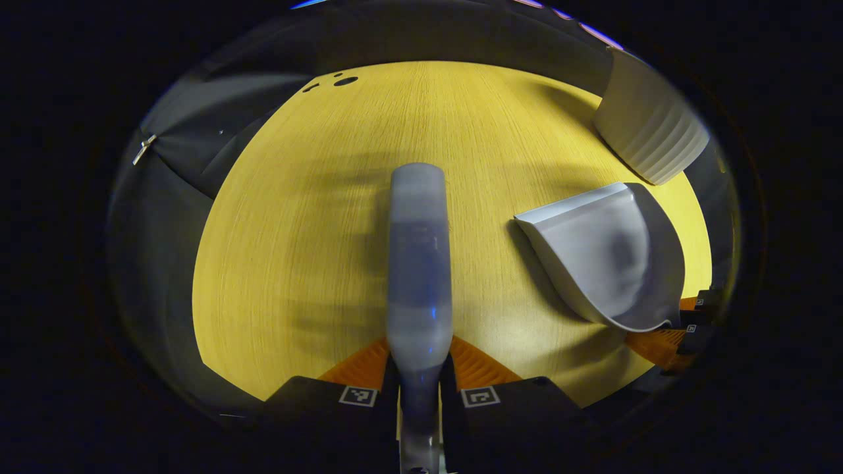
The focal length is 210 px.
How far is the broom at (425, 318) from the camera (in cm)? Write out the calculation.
True size ≈ 3.6 cm
Edge pixels: (386, 318), (452, 318)
Apparent size = 452 - 386 = 66 px
Depth = focal length * true size / apparent size = 210 * 3.6 / 66 = 11.5 cm
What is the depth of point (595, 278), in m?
0.150
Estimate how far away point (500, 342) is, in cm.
14.6
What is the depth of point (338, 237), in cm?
18.2
